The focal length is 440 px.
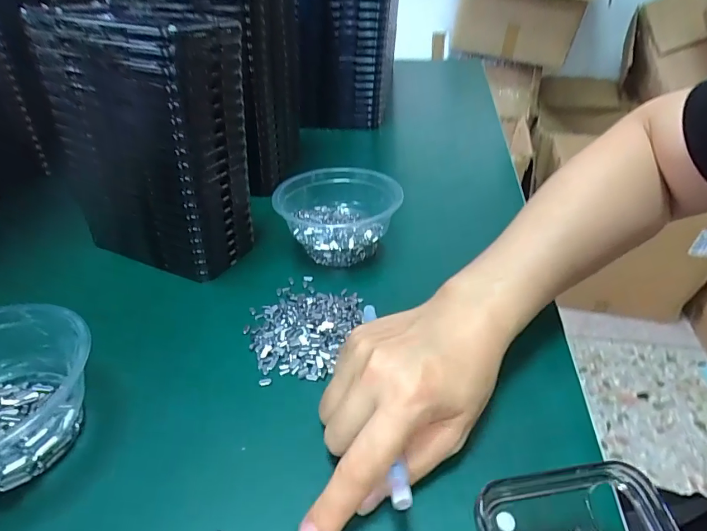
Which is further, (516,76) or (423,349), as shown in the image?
(516,76)

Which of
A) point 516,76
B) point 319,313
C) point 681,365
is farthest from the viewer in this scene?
point 516,76

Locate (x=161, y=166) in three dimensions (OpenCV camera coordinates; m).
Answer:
(-0.143, -0.074, 0.331)

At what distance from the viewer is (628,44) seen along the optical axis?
232.8 centimetres

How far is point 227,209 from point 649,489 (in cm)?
32.5

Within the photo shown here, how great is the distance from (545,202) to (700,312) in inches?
57.51

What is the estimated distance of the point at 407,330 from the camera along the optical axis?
24.9 centimetres

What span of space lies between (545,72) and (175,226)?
2.166 m

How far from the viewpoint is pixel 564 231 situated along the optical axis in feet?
0.973

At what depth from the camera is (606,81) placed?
2.416 m

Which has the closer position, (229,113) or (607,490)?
(607,490)

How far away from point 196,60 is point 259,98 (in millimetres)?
164

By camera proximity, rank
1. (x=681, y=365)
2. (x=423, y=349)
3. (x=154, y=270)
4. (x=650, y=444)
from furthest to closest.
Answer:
1. (x=681, y=365)
2. (x=650, y=444)
3. (x=154, y=270)
4. (x=423, y=349)

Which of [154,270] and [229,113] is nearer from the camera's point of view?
[229,113]

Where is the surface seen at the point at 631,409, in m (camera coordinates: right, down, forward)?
(0.737, 0.383, 1.180)

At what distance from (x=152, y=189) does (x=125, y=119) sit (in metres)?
0.053

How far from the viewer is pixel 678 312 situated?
1.437 meters

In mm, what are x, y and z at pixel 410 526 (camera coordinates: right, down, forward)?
(27, 125, 214)

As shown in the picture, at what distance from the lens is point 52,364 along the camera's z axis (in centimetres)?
27.7

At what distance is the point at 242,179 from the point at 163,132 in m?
0.078

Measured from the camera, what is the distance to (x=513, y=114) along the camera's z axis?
6.405 ft

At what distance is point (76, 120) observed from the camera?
1.172ft

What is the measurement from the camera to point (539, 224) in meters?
0.301
